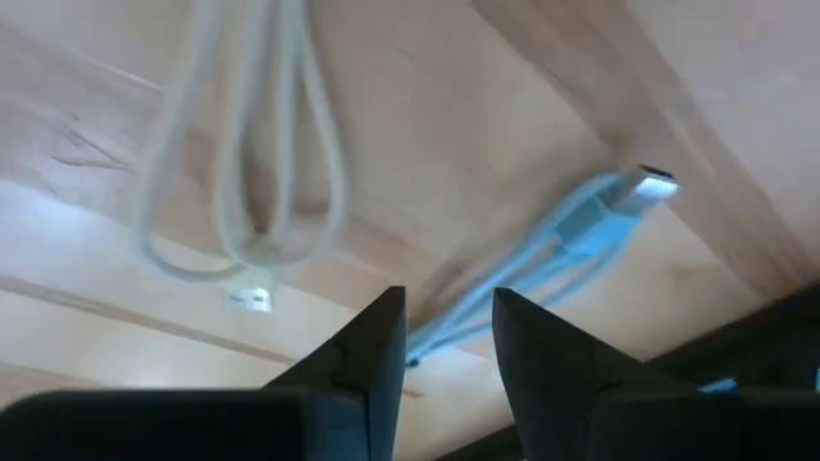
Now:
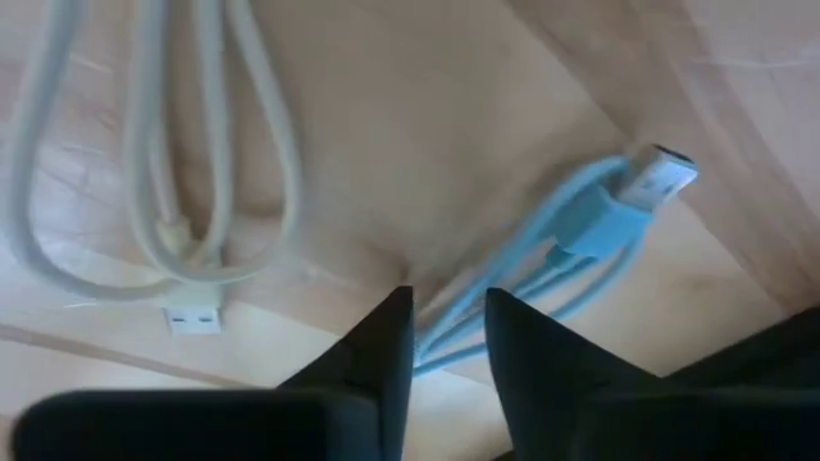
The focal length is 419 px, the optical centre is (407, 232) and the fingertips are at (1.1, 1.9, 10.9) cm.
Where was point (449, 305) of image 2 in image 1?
[466, 291]
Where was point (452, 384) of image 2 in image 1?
[462, 361]
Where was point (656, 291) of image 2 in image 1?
[645, 281]
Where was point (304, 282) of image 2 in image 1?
[341, 269]
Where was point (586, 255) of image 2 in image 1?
[582, 253]
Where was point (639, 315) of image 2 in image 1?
[629, 301]
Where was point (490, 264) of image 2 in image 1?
[502, 257]
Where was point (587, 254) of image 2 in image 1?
[583, 252]
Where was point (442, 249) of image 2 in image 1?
[460, 242]
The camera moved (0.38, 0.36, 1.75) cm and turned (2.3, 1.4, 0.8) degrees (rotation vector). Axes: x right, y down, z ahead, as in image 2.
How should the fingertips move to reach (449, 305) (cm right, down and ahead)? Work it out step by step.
Same point in image 1: (466, 291)
Lens distortion: small
With the camera's turn undone = (466, 291) rotated by (-2.3, -1.4, -0.8) degrees = (457, 307)
Disparity in x = 457 - 449 = 8 px, too small to triangulate
Depth ≈ 11.0 cm
Right of the camera = (x - centre x) · depth / focal length = (449 - 407) · 11.0 / 419 = 1.1 cm
Down from the camera = (y - centre y) · depth / focal length = (305 - 232) · 11.0 / 419 = 1.9 cm
From the fingertips = (right, down, depth) - fingertips = (1.1, 1.9, 11.0) - (1.1, 1.9, 10.9) = (0.0, 0.0, 0.1) cm
Between the fingers? yes
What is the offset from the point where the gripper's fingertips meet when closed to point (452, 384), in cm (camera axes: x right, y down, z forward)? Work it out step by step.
Same point in image 1: (462, 361)
Lens distortion: small
With the camera's turn undone = (462, 361) rotated by (-2.3, -1.4, -0.8) degrees = (454, 379)
Disparity in y = 379 - 384 = -5 px, too small to triangulate
Depth ≈ 14.9 cm
Right of the camera = (x - centre x) · depth / focal length = (452 - 407) · 14.9 / 419 = 1.6 cm
Down from the camera = (y - centre y) · depth / focal length = (384 - 232) · 14.9 / 419 = 5.4 cm
From the fingertips = (right, down, depth) - fingertips = (1.6, 5.4, 14.9) - (1.1, 1.9, 10.9) = (0.5, 3.5, 4.0) cm
Between the fingers? no
